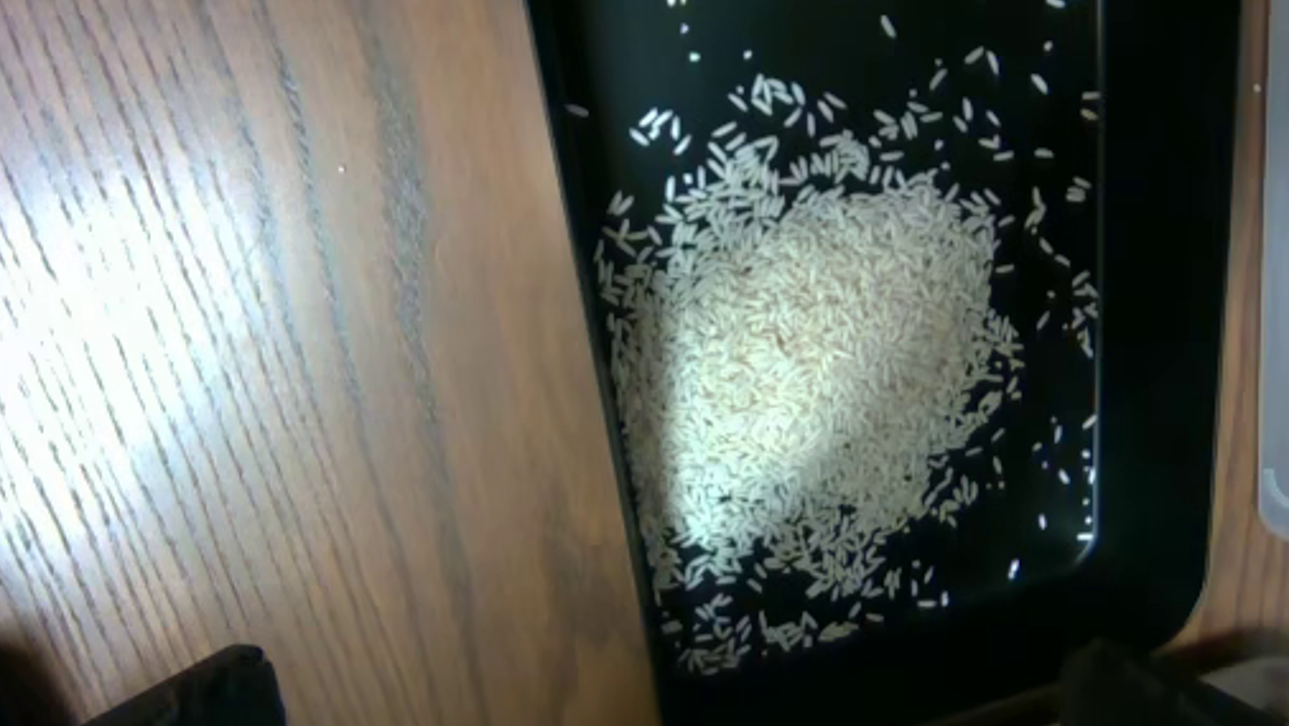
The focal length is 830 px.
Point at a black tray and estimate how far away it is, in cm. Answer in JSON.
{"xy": [788, 709], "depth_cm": 28.5}
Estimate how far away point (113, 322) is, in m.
0.215
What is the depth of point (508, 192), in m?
0.228
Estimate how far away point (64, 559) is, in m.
0.229
